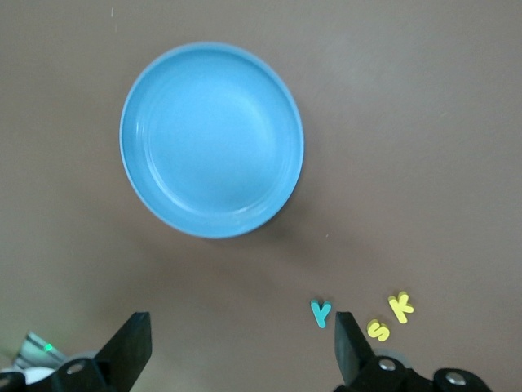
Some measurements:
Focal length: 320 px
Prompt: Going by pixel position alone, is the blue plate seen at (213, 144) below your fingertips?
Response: No.

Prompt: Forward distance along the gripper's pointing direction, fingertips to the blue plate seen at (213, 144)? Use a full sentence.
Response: Projected onto the approach axis, the distance from the fingertips to the blue plate comes to 19 cm.

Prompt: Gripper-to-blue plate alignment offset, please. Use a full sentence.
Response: The planar move that aligns the end effector with the blue plate is 5 cm to the left and 11 cm up.

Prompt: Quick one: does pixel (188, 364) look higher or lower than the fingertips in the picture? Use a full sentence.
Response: Pixel (188, 364) is lower in the picture.

